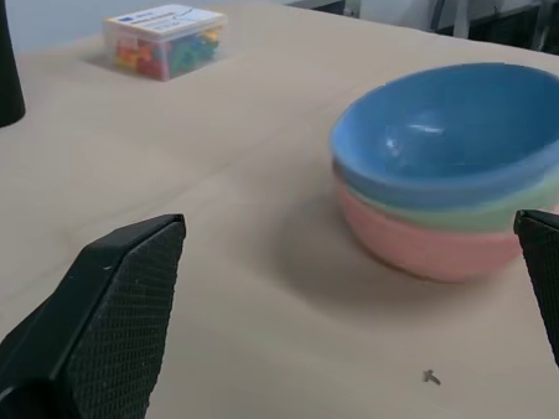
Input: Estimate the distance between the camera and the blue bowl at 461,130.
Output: 318 mm
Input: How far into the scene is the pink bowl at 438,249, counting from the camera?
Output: 250 mm
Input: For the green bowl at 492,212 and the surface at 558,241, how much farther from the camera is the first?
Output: 142 mm
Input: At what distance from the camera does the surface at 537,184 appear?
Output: 223 mm
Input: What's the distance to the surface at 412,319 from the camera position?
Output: 260 mm
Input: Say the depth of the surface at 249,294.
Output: 278 mm
